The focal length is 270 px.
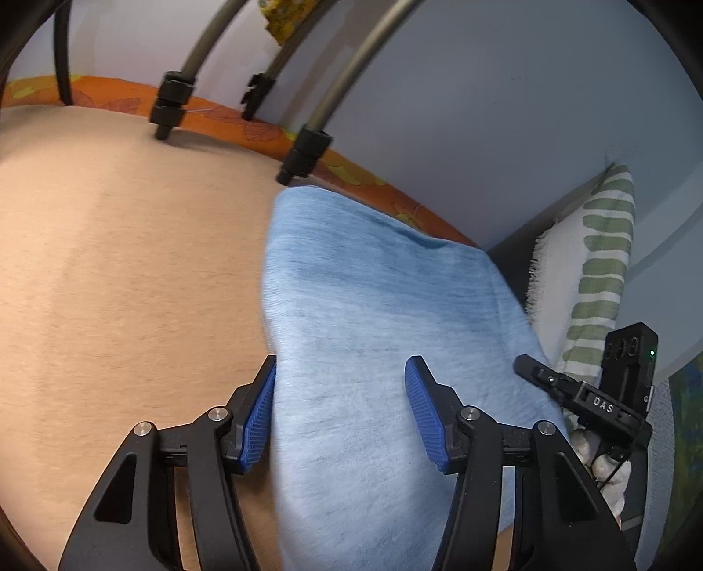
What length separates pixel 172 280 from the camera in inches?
3.98

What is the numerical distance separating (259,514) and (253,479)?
16 mm

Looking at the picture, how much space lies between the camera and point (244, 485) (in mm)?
79

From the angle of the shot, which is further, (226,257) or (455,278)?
(455,278)

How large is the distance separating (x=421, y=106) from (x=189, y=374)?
12.09 inches

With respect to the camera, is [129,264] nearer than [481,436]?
No

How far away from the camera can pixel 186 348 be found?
0.09m

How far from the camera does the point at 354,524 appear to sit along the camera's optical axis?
0.08 meters

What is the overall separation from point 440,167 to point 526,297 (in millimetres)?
293

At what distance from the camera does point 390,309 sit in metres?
0.15

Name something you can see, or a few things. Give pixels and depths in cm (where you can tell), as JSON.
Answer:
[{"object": "jeans", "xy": [374, 330], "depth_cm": 13.5}, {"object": "tan bed cover", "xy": [110, 286]}]

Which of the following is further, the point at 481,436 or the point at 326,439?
the point at 326,439

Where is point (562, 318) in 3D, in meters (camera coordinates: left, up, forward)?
(-0.370, -0.043, 0.359)

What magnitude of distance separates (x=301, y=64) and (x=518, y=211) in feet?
1.38

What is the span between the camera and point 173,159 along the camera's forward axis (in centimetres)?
12.9

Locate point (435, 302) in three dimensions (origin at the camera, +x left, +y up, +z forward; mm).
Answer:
(-58, -6, 174)

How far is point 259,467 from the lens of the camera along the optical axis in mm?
84

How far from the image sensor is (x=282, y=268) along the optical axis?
0.13 meters
